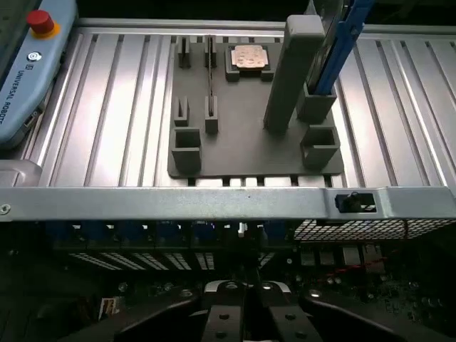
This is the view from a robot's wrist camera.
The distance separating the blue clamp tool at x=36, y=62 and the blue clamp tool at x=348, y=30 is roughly fourteen inches.
